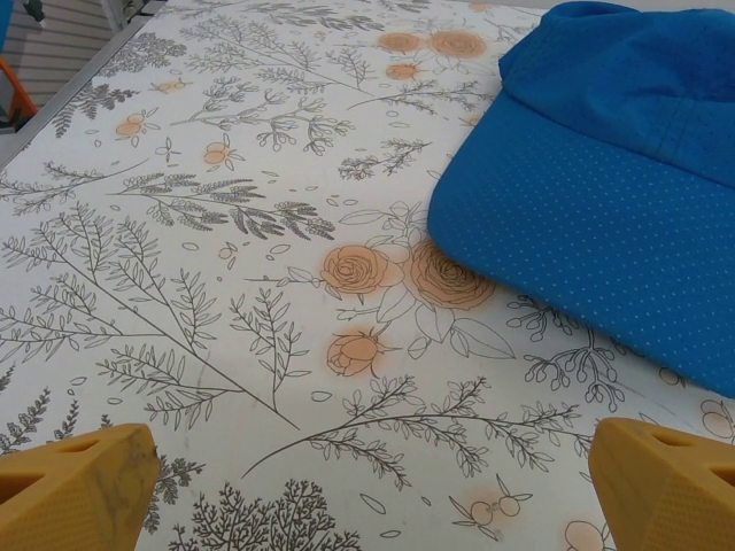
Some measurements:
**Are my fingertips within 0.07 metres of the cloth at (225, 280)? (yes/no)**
no

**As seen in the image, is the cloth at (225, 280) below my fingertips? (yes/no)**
no

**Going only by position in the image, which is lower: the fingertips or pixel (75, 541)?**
pixel (75, 541)

